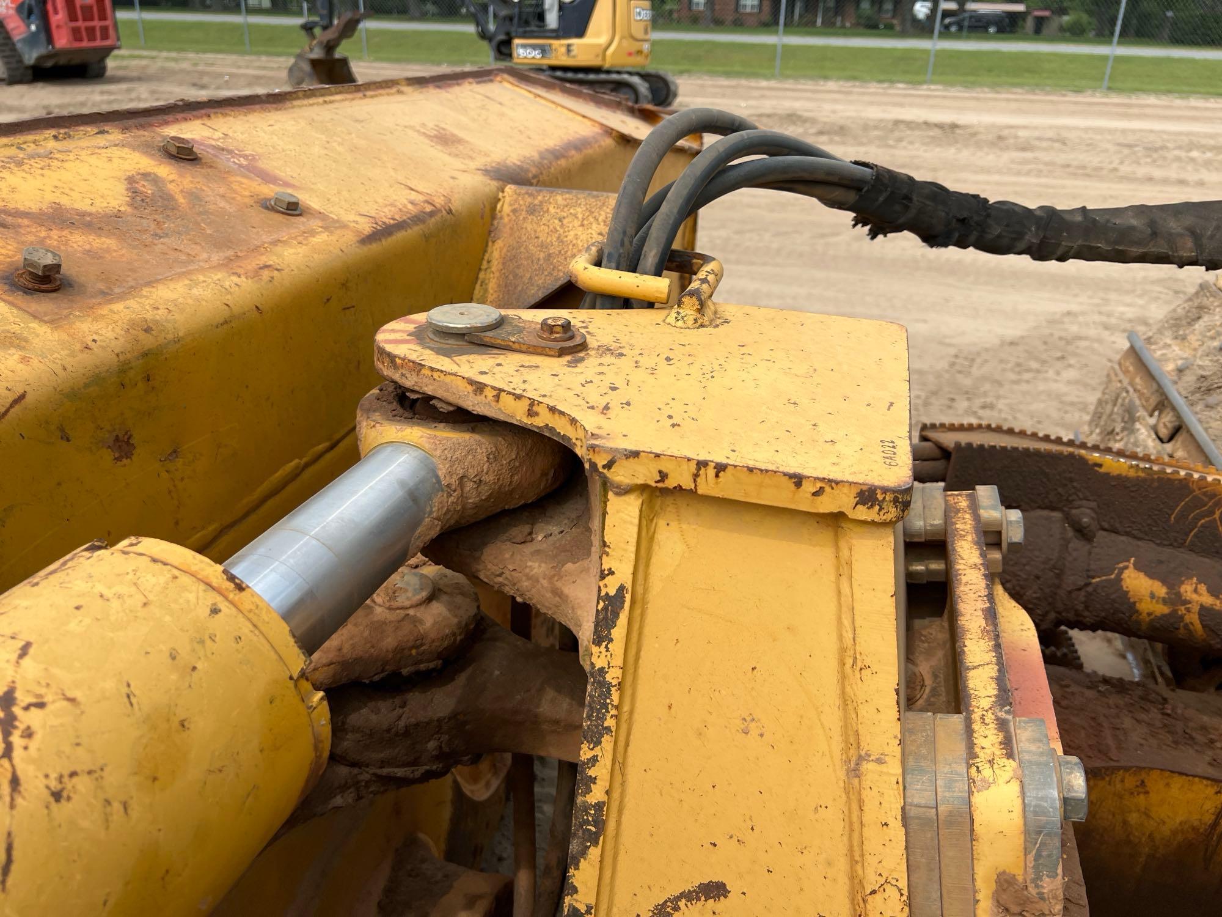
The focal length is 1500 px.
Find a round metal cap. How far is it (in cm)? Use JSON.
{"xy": [463, 318], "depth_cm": 111.3}
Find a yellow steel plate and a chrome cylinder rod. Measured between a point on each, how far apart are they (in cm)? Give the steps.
Yellow steel plate: pixel (701, 402), depth ≈ 102.6 cm
Chrome cylinder rod: pixel (340, 540), depth ≈ 96.7 cm
Offset in the image plane ≈ 25.4 cm
Depth offset = 102.6 - 96.7 = 5.9 cm
Total distance = √(offset in the image plane² + depth offset²) = √(25.4² + 5.9²) = 26.1 cm
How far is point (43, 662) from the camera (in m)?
0.82
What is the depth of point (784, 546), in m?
0.98
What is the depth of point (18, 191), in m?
1.15
